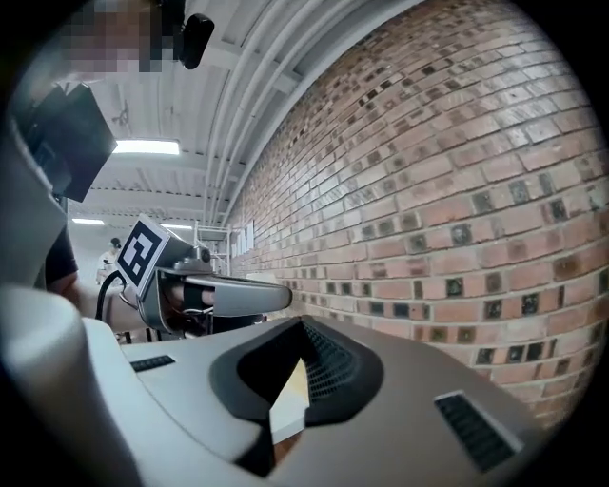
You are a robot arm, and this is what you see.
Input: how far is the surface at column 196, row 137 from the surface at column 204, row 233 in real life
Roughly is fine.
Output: 1.69 meters
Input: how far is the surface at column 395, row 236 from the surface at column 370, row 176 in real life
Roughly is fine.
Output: 0.21 meters
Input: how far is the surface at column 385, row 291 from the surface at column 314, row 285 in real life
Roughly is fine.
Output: 0.32 meters
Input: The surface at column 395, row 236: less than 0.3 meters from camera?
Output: no
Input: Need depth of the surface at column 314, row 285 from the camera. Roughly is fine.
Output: 0.62 meters
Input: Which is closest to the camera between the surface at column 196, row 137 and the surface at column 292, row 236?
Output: the surface at column 292, row 236
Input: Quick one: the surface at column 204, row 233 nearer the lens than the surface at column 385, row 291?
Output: no
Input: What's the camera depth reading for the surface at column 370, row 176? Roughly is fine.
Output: 0.42 meters
